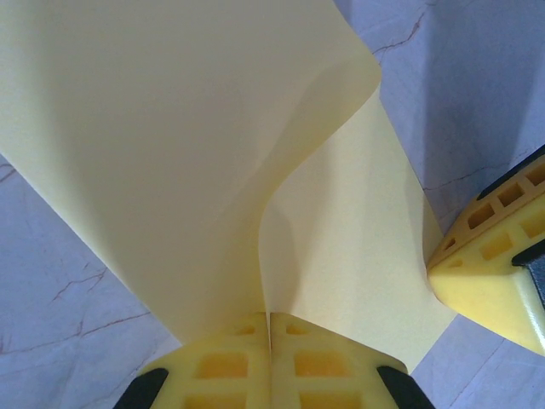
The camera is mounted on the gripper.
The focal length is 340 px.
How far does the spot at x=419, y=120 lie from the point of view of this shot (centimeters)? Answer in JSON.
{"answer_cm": 12}

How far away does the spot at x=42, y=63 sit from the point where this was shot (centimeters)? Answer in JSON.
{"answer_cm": 7}

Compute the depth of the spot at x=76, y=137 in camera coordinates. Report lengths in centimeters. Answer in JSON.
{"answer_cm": 7}

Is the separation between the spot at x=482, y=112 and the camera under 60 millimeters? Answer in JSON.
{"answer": false}

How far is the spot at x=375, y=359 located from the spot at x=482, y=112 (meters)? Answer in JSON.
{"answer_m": 0.12}

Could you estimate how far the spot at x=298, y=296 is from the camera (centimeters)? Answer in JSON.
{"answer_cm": 10}

